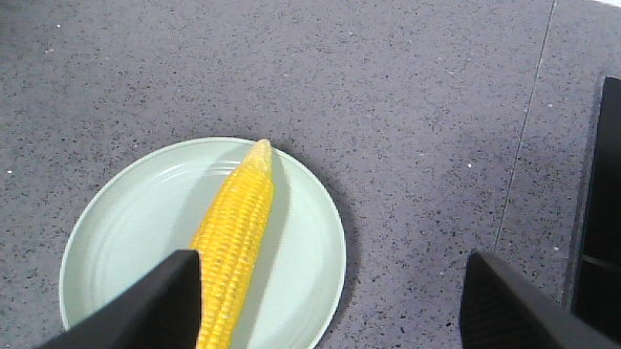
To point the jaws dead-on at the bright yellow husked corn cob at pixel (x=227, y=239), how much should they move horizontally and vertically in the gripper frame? Shift 0.071 meters left and 0.101 meters down.
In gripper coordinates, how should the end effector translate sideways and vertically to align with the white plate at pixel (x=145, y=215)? Move 0.143 meters left and 0.109 meters down.
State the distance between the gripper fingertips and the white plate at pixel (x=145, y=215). 0.310 meters, roughly.
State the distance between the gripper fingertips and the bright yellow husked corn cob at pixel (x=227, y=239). 0.235 meters, roughly.
